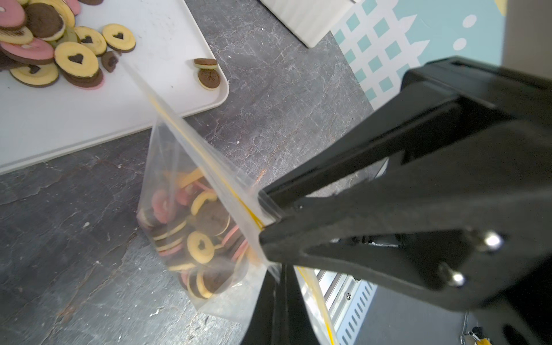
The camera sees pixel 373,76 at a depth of 21.3 inches.
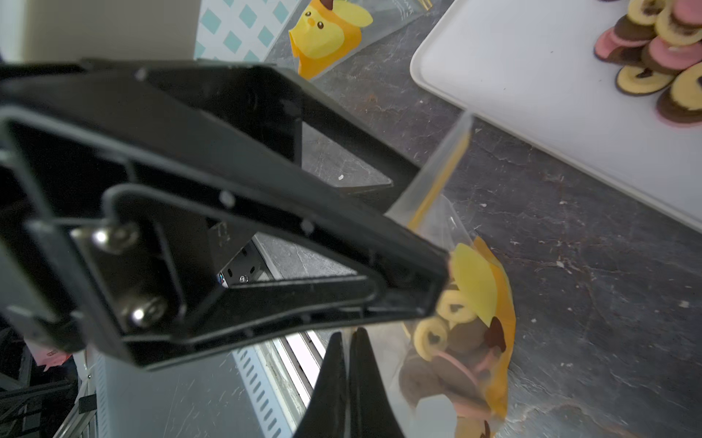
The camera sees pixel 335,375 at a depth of 2.9 inches.
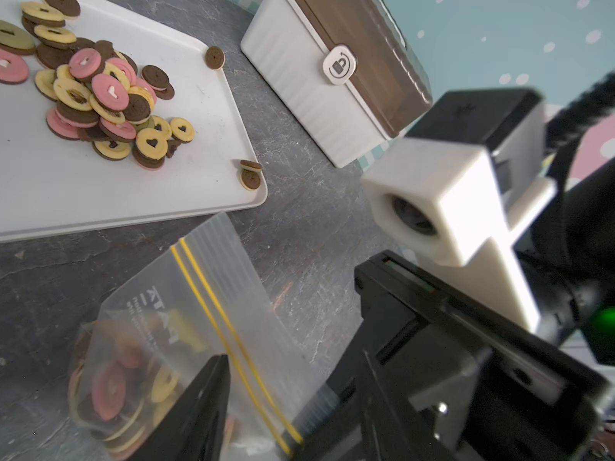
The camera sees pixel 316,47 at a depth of 17.0 inches.
